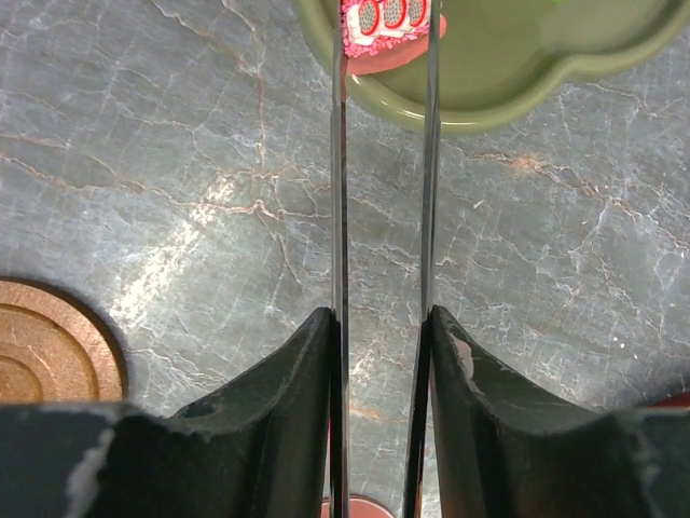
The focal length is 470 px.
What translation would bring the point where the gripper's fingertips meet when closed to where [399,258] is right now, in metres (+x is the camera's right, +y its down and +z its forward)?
(0.019, -0.019, 0.106)

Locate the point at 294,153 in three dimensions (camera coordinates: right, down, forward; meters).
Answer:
(-0.025, -0.054, 0.242)

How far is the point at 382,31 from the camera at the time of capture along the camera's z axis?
0.17 m

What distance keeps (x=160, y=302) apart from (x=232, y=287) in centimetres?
3.5

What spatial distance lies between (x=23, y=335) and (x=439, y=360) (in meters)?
0.20

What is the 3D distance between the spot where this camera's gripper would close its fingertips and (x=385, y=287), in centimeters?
10.8

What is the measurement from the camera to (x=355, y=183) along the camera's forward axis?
248 mm

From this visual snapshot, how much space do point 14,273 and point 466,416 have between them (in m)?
0.23

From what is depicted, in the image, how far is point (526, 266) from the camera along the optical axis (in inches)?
10.53

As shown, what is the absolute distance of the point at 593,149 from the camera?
0.27m

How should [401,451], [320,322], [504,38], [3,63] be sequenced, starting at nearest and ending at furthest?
[320,322] < [3,63] < [504,38] < [401,451]

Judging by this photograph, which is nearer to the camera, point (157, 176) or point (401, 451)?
point (157, 176)

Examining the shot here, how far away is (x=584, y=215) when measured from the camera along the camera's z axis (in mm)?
270

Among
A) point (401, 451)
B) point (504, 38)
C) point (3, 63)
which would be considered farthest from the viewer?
point (401, 451)

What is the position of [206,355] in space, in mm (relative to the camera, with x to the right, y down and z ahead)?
(-70, 49, 244)

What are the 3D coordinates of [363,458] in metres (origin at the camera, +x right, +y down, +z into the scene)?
(0.011, 0.113, 0.263)

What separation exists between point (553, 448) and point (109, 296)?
23.4 cm

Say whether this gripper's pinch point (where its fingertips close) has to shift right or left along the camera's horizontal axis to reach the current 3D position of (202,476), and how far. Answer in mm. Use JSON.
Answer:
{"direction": "left", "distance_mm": 26}

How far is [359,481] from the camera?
0.26m

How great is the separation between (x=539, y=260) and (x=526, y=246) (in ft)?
0.04

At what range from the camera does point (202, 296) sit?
0.24m

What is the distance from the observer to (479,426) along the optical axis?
0.06 m

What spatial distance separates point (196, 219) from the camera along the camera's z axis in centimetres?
23.8

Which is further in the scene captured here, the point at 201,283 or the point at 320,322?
the point at 201,283

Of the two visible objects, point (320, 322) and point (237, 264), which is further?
point (237, 264)

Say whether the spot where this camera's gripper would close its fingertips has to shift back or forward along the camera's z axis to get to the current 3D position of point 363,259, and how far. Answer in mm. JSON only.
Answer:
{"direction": "forward", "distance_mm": 104}

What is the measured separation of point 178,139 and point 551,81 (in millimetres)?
197
